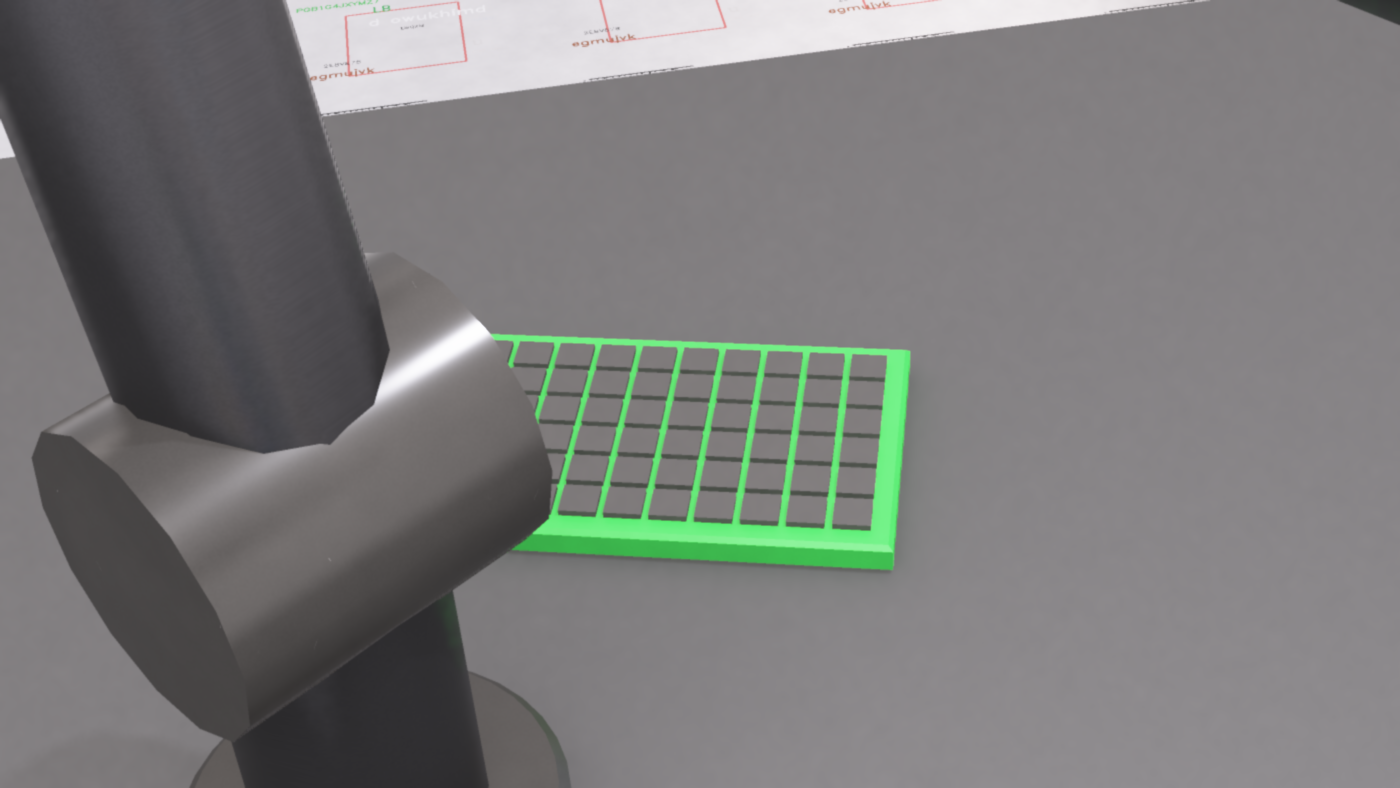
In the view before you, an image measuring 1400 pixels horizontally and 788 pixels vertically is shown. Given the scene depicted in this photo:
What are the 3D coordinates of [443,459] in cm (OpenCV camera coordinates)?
(-7.4, 1.9, 60.0)

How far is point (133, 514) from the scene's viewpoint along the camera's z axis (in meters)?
0.569

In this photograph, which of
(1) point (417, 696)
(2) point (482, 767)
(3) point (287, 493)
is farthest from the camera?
(2) point (482, 767)

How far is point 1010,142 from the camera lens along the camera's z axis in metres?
1.084

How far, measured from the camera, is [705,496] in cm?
86.3

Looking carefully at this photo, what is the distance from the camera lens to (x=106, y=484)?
574 mm

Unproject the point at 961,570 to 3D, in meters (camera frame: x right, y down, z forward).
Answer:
(0.106, 0.072, 0.845)

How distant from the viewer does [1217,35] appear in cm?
115.5

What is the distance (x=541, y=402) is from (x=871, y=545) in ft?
0.561

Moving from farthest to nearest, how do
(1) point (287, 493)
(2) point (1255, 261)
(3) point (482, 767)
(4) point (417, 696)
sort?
(2) point (1255, 261)
(3) point (482, 767)
(4) point (417, 696)
(1) point (287, 493)

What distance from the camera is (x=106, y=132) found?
52.4cm

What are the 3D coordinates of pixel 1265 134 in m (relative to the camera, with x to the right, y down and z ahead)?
(0.293, -0.135, 1.077)

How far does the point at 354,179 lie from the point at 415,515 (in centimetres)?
52.5

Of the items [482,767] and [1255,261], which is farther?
[1255,261]

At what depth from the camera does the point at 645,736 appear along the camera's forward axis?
0.787 m

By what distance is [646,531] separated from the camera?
0.853 m

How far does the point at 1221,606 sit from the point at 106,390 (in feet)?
1.677

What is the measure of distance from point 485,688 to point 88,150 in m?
0.301

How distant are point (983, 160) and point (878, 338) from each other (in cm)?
15.7

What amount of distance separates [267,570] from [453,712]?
0.125 meters

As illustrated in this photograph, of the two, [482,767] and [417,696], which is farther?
[482,767]

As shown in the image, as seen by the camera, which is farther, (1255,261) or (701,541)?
(1255,261)

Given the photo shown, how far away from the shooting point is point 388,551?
1.949 ft
